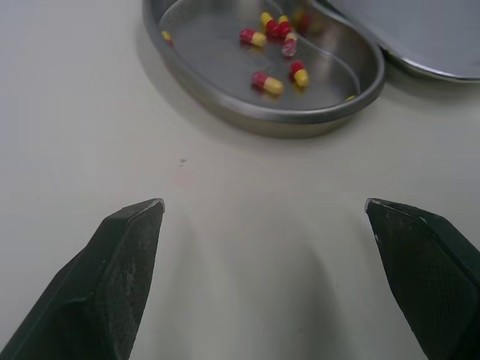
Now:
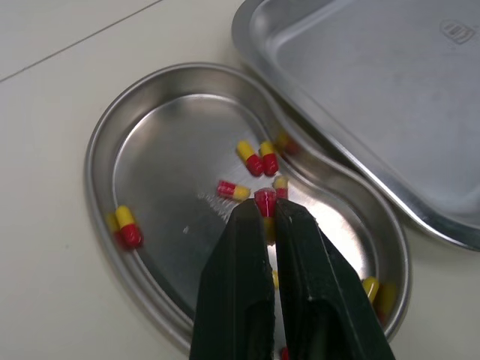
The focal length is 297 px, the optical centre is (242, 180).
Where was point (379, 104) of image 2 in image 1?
[384, 11]
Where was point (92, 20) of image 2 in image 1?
out of view
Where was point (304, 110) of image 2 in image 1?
out of view
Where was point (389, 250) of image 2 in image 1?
[377, 66]
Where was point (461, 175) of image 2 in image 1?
[446, 59]
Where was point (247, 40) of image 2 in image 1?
out of view
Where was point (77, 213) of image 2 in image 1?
[133, 18]
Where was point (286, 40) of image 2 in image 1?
out of view
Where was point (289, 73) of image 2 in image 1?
out of view
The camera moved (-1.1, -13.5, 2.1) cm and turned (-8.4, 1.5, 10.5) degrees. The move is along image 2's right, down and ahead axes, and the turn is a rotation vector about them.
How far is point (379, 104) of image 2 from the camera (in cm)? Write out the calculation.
In image 1: (384, 11)
Lens distortion: small
Without the rotation = (384, 11) rotated by (8.4, -1.5, -10.5) degrees = (349, -76)
Shift in y = -76 − 104 = -180 px
Pixels from centre = -76 − 180 = -256 px
Depth = (focal length × move down − pixels from centre × move ahead) ÷ shift = (297 × (-13.5) − (-256) × 2.1) ÷ (-180) = (-4009.5 − (-537.6)) ÷ (-180) = -3471.9 ÷ (-180) = 19.3 cm
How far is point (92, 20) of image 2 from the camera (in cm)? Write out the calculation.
In image 1: out of view, so can't triangulate
Estimated depth ≈ 21.7 cm
